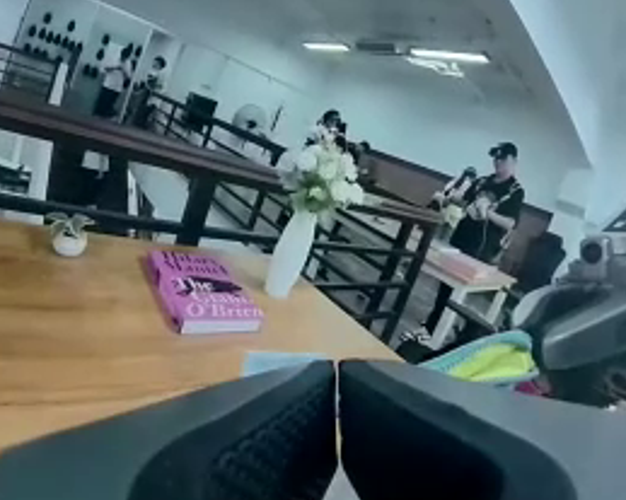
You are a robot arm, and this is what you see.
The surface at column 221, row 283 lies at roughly 72.4 centimetres from the camera.
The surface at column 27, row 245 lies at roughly 58.3 centimetres from the camera.
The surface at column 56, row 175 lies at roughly 331.1 centimetres from the camera.
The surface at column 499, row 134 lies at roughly 448.4 centimetres from the camera.
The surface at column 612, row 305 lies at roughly 20.8 centimetres from the camera.
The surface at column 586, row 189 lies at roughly 381.3 centimetres from the camera.
